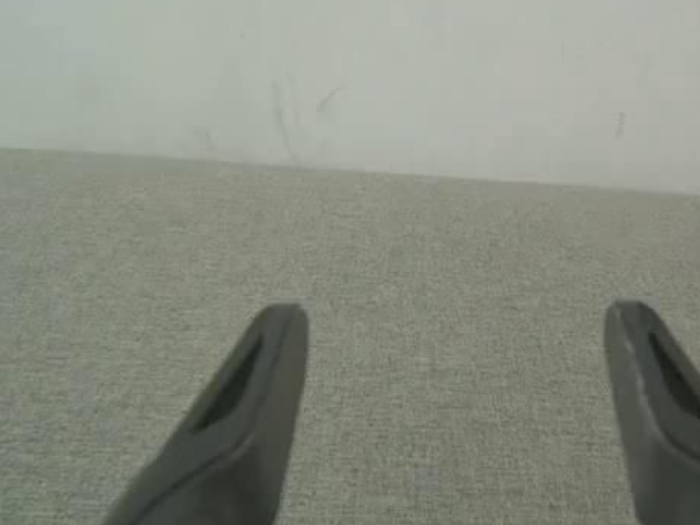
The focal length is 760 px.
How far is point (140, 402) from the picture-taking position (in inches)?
11.12

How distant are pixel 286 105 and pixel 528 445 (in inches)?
16.25

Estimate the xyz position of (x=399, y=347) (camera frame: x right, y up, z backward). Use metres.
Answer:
(0.020, -0.033, -0.303)

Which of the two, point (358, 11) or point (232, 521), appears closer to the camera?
point (232, 521)

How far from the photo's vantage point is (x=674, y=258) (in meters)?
0.364

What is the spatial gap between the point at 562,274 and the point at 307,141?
32.0cm

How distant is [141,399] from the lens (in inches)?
11.17

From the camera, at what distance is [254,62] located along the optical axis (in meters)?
0.593

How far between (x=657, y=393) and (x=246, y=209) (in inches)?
13.77

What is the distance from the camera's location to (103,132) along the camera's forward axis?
0.645m

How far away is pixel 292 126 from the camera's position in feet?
2.031

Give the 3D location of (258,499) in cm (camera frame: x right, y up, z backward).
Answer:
(-0.9, -2.5, -8.6)

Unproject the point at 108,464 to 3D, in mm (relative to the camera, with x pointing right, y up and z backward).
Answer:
(-74, -63, -260)

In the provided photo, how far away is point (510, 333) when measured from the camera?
1.012 ft

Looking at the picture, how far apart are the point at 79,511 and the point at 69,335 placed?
3.56 inches

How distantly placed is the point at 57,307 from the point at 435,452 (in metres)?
0.171

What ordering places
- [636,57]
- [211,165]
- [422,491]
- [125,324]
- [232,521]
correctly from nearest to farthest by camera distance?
[232,521] → [422,491] → [125,324] → [211,165] → [636,57]

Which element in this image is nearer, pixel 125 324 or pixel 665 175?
pixel 125 324

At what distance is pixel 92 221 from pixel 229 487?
34.6 centimetres

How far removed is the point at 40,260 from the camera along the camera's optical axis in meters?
0.371

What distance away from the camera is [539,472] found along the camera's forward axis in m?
0.247

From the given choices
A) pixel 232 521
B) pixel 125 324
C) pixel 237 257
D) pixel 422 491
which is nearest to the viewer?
pixel 232 521
